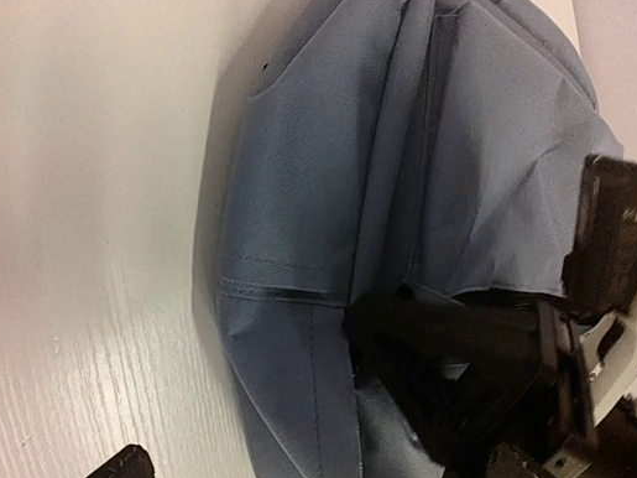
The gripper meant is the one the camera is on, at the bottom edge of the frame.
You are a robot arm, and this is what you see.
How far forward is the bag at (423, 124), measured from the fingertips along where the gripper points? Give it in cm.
approximately 14cm
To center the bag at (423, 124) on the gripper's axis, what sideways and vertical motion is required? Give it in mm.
right by 46mm, up by 61mm
